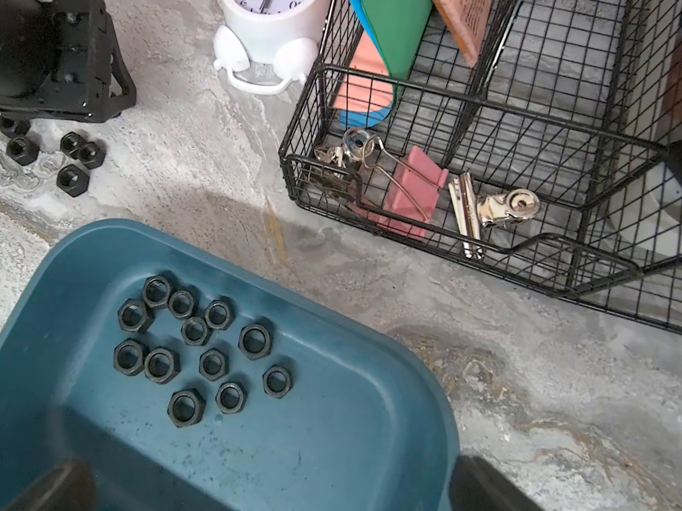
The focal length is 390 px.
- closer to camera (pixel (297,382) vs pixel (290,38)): Pixel (297,382)
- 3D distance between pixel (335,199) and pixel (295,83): 10.4cm
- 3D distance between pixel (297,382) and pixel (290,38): 23.8cm
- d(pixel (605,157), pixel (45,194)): 41.3cm
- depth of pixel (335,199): 28.8cm
